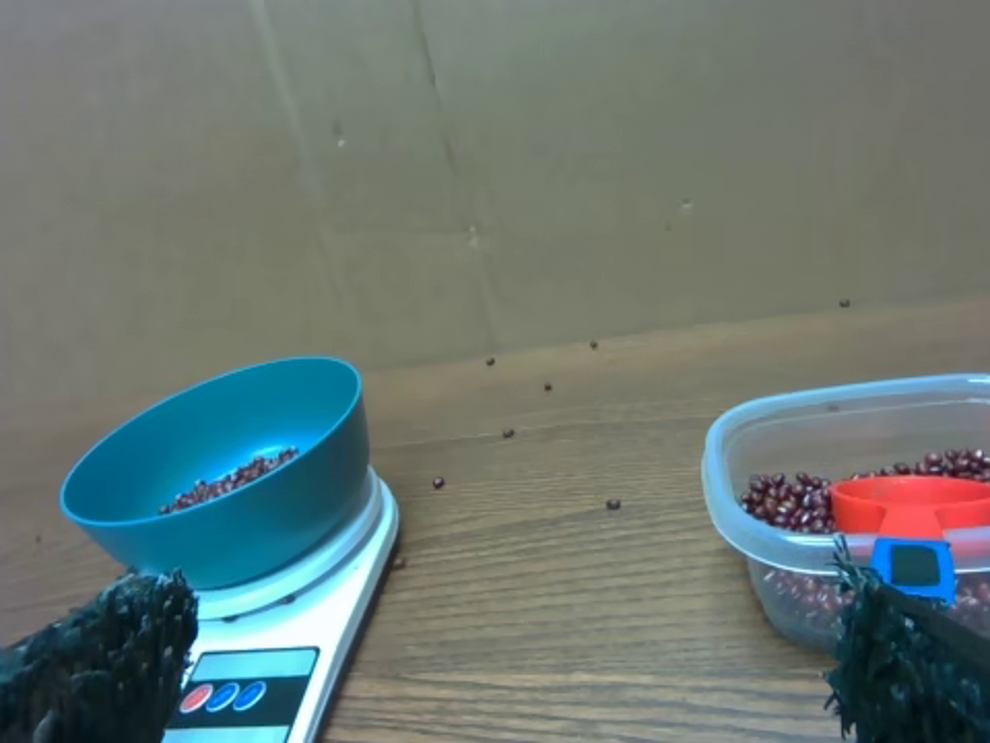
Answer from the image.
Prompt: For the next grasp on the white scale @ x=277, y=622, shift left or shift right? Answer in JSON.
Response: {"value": "left"}

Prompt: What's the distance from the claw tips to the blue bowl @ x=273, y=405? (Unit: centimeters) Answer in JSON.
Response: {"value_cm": 39.8}

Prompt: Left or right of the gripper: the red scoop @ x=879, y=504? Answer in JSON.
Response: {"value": "right"}

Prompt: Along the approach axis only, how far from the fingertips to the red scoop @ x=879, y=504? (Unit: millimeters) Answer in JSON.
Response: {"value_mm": 146}

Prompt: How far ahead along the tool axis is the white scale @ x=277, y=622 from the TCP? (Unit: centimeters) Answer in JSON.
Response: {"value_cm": 18.3}

